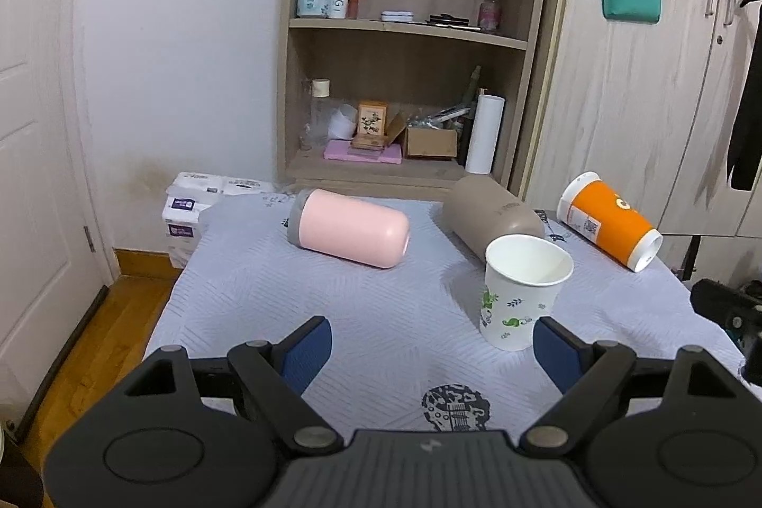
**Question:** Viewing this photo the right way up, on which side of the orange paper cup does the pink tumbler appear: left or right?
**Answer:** Left.

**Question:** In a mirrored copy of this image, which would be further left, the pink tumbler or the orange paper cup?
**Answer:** The orange paper cup.

